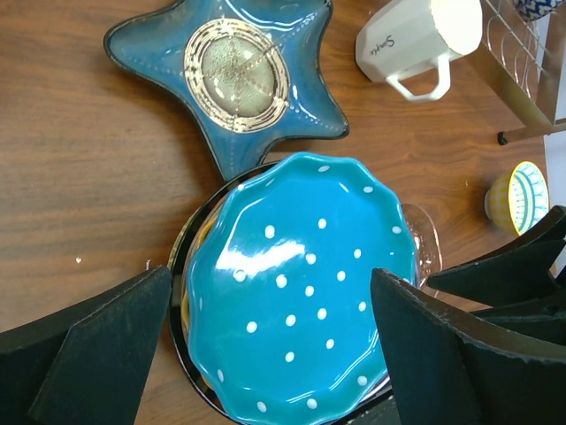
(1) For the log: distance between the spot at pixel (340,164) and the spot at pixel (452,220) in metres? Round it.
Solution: 0.32 m
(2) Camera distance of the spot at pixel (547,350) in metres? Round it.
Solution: 0.06 m
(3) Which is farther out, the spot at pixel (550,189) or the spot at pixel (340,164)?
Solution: the spot at pixel (550,189)
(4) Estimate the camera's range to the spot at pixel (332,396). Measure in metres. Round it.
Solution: 0.26 m
